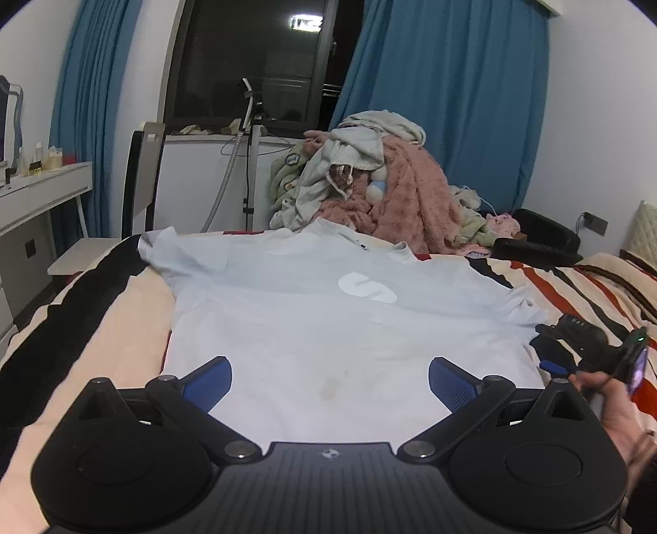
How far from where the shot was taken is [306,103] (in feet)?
5.179

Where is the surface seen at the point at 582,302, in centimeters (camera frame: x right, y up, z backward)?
(75.1, -4.5, -69.1)

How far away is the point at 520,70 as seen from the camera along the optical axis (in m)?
1.407

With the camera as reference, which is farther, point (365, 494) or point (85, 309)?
point (85, 309)

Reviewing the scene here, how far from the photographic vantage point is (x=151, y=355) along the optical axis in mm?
323

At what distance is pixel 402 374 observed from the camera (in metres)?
0.358

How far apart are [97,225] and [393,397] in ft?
6.133

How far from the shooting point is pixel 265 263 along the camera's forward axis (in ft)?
1.815

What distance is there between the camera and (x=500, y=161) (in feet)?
5.724

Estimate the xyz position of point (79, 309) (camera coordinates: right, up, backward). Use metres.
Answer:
(-0.365, -0.032, -0.333)

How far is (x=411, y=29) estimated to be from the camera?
1.260 metres

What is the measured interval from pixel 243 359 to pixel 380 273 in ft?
1.068

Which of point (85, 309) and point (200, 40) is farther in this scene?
point (200, 40)

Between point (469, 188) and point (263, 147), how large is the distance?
4.335ft

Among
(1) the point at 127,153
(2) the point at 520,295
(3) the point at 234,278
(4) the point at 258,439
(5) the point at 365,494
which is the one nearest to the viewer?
(5) the point at 365,494

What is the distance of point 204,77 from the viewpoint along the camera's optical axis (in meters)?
1.372

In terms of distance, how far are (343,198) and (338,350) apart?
0.980 metres
